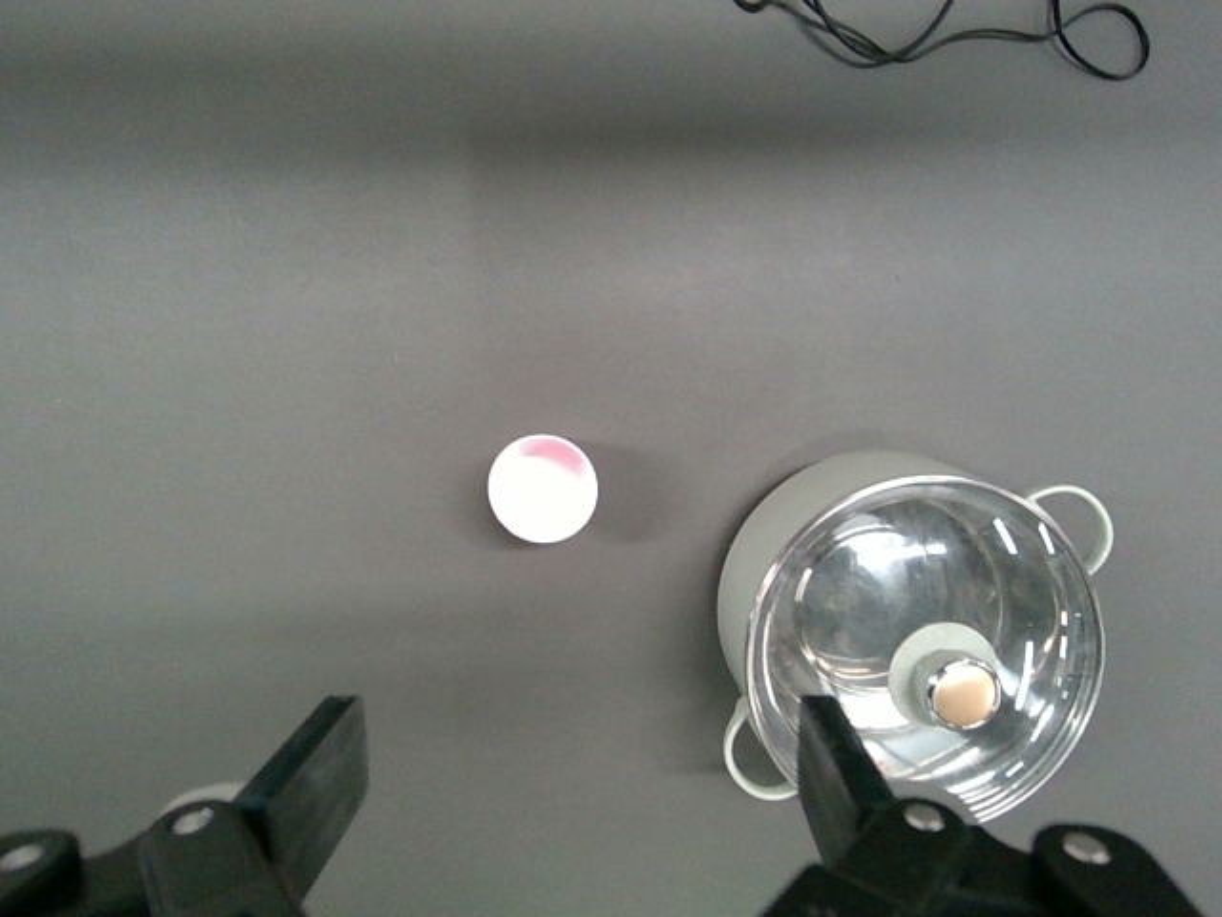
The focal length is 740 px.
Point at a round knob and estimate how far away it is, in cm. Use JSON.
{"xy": [965, 692], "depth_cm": 43.0}
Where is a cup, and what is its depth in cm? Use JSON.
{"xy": [543, 491], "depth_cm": 56.7}
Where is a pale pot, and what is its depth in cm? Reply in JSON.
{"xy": [919, 640], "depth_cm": 44.9}
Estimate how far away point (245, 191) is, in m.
0.57
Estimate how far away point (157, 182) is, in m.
0.57
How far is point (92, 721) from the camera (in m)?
0.62
